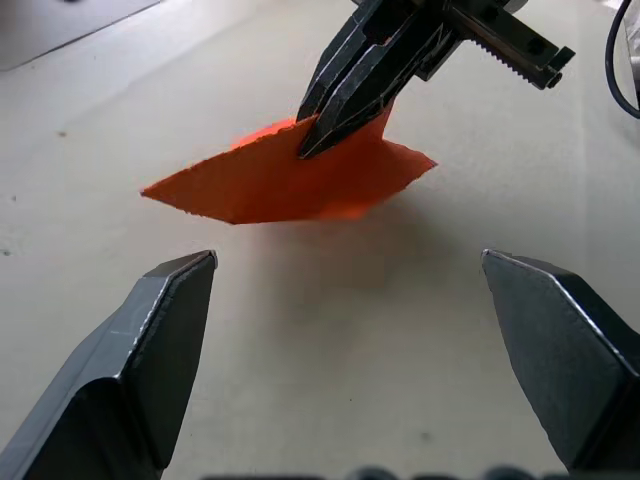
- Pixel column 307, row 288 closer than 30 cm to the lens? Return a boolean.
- True
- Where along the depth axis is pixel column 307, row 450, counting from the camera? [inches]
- 5.4 in
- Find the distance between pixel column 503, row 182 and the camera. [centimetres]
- 25.2 cm
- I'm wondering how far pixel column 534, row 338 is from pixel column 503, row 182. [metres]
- 0.197 m
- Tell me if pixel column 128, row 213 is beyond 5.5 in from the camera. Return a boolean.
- True
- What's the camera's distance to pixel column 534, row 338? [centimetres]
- 7.8 cm
